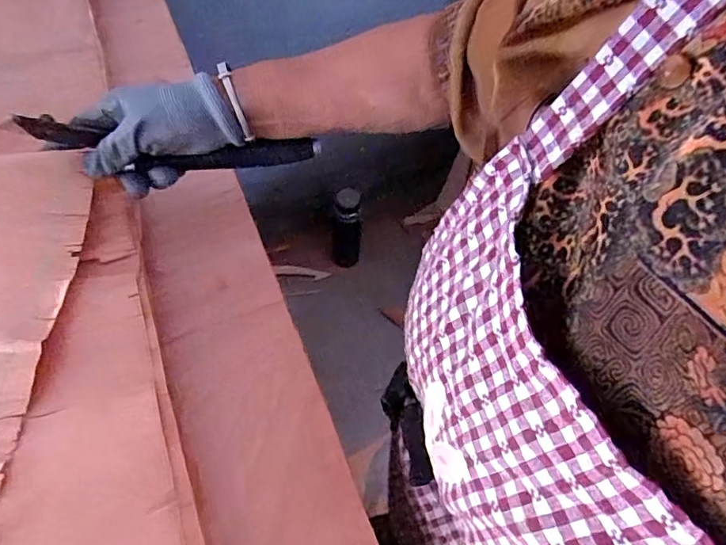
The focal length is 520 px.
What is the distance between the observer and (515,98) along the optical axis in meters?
0.238

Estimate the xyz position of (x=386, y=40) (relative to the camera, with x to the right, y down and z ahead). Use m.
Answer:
(0.018, -0.179, 0.401)

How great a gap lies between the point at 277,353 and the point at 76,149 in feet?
0.755

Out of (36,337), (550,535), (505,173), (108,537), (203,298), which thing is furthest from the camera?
(203,298)

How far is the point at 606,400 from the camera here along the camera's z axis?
7.16 inches

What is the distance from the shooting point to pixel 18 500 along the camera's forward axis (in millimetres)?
289

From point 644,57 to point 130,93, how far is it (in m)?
0.351

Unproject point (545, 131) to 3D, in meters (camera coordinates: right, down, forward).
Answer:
(0.077, -0.059, 0.220)

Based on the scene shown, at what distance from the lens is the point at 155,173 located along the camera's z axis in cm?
42.1

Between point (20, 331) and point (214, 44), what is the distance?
100.6cm

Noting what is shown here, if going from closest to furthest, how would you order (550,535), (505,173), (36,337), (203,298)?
(550,535) → (505,173) → (36,337) → (203,298)

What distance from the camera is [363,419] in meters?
1.298

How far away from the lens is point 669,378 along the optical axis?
168 millimetres

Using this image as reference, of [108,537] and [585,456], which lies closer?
[585,456]

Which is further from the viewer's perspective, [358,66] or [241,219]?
[241,219]

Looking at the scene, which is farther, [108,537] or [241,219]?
[241,219]

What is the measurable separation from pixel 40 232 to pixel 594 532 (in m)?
0.408

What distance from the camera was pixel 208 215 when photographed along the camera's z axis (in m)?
0.498

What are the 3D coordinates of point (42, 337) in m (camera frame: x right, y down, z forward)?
(-0.220, 0.044, 0.347)

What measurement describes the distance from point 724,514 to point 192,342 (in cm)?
35.6

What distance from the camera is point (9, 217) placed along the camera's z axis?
1.276 ft

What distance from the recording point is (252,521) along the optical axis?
337 millimetres

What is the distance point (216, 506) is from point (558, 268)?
10.64 inches
